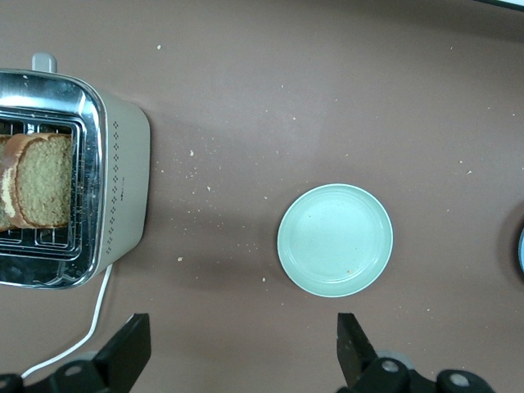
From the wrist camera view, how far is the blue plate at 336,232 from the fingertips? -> 16.2 in
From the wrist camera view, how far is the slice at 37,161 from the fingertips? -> 11.8 in
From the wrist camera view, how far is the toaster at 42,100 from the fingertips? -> 13.3 in
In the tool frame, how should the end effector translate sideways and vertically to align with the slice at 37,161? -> 9.0 in left; 3.4 in up
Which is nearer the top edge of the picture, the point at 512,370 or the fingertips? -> the fingertips
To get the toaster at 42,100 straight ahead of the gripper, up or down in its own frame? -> up
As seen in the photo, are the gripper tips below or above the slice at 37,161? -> below
